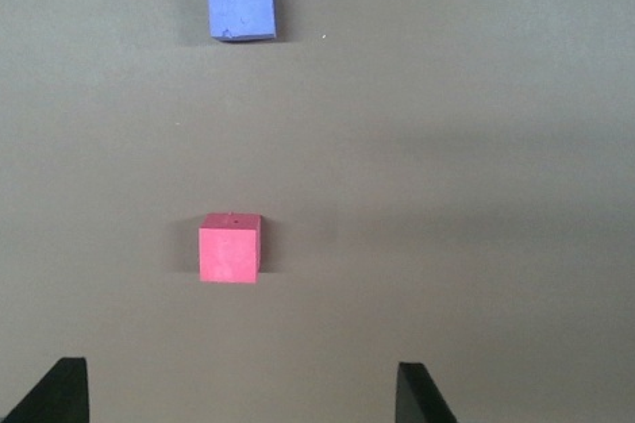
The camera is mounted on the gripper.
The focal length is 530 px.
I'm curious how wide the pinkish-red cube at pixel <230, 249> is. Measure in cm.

Maybe 7cm.

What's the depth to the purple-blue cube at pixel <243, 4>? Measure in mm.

The purple-blue cube at pixel <243, 4> sits about 493mm away.

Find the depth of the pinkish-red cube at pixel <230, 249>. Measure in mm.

About 548mm.

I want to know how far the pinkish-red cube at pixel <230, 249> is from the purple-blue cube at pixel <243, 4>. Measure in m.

Around 0.24m.

